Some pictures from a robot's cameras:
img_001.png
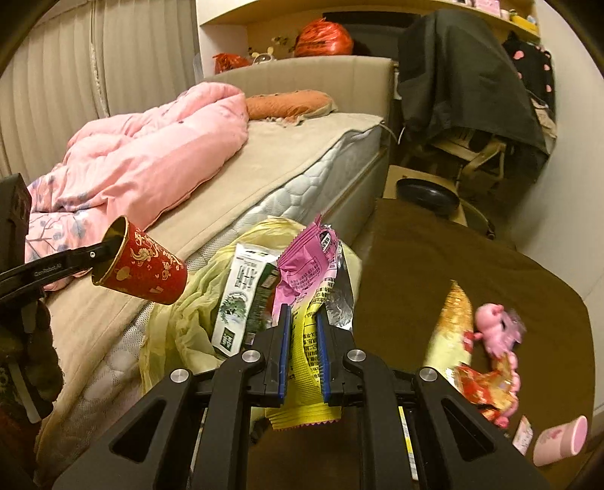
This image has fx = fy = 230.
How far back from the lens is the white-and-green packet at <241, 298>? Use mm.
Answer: The white-and-green packet at <241, 298> sits about 285 mm away.
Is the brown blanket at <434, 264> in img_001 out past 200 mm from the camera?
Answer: yes
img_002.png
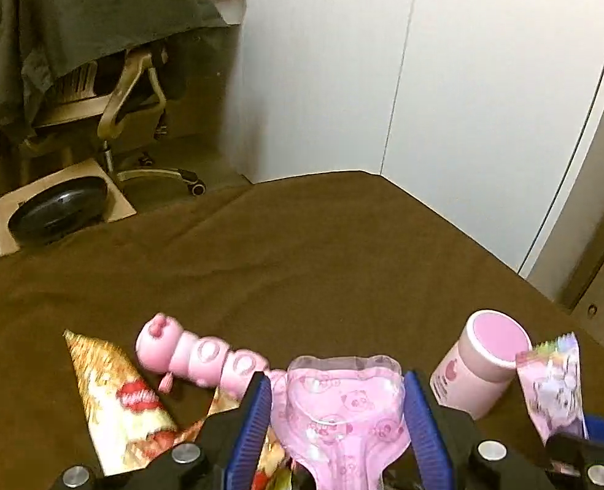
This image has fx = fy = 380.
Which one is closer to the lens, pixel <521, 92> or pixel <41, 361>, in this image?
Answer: pixel <41, 361>
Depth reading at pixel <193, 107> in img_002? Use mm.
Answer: I'd estimate 1558 mm.
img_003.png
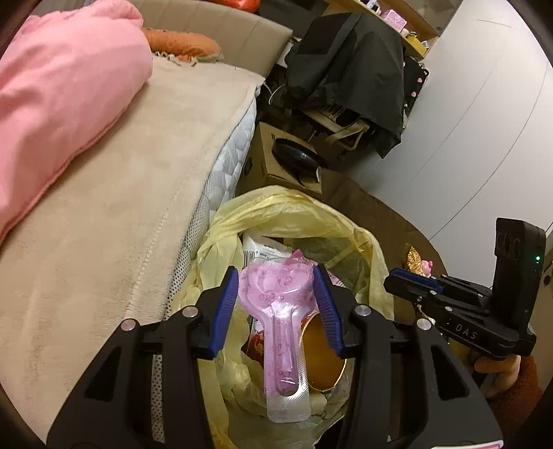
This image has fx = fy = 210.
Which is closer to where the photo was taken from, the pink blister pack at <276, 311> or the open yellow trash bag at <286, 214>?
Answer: The pink blister pack is closer.
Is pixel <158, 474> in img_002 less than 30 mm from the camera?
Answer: no
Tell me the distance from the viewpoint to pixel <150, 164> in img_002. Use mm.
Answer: The camera is 1501 mm from pixel <150, 164> in img_002.
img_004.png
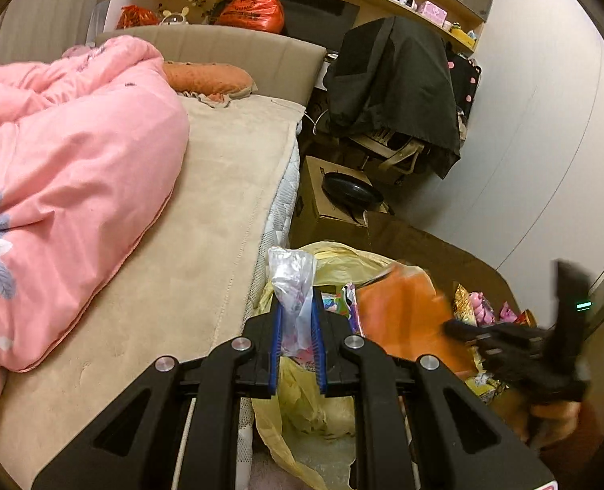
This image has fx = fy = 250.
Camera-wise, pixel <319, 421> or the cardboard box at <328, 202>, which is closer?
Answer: Pixel <319, 421> is in front.
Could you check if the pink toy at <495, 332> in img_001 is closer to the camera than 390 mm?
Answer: yes
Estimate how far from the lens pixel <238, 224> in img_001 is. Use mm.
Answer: I'd say 382 mm.
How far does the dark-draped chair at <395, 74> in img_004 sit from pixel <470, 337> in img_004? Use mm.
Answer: Estimated: 987 mm.
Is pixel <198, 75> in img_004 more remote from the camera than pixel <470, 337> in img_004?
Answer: yes
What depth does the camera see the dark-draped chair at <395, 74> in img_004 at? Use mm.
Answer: I'd say 757 mm.
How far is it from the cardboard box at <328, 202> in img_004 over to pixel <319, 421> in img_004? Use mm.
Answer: That's roughly 743 mm.
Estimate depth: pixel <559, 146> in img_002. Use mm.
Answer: About 456 mm from the camera.
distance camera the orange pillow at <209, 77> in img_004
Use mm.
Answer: 763 mm, roughly.
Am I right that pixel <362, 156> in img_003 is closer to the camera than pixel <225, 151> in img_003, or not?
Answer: no
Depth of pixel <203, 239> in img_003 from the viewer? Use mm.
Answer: About 194 mm from the camera.
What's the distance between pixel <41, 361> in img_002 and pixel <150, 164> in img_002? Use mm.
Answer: Somewhere around 1427 mm.
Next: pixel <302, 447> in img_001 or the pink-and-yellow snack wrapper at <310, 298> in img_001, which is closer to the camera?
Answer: The pink-and-yellow snack wrapper at <310, 298> in img_001 is closer to the camera.
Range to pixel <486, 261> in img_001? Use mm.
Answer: I'd say 283 mm.
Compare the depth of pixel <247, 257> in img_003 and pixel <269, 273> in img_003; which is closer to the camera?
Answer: Closer: pixel <269, 273> in img_003
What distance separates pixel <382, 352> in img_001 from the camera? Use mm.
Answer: Pixel <382, 352> in img_001 sits about 204 mm away.
